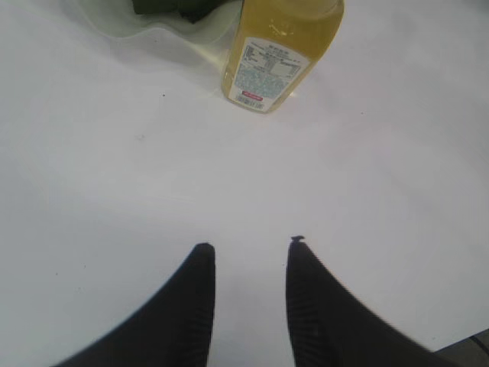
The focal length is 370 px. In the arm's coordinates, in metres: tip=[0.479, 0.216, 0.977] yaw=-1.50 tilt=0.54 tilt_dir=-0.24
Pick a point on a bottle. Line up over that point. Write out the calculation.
Bottle: at (284, 36)
Going straight down, the gripper lands at: (204, 241)
Offset right in the picture ~ 0.035 m
Offset up in the picture ~ 0.124 m
Picture right, in the arm's axes = (cos(yaw), sin(yaw)) = (cos(-1.50), sin(-1.50)) = (0.071, -0.997)
Picture up, in the arm's axes = (-sin(yaw), cos(yaw)) = (0.997, 0.071)
Move = offset right * picture right + offset up * picture up = 0.035 * (0.071, -0.997) + 0.124 * (0.997, 0.071) = (0.126, -0.026) m
Target = tip + move = (0.479, 0.216) + (0.126, -0.026) = (0.605, 0.190) m
Length of the move = sqrt(0.126**2 + (-0.026)**2) = 0.129 m
Lined up before the move (within 0.02 m)? 0.129 >= 0.02, so no
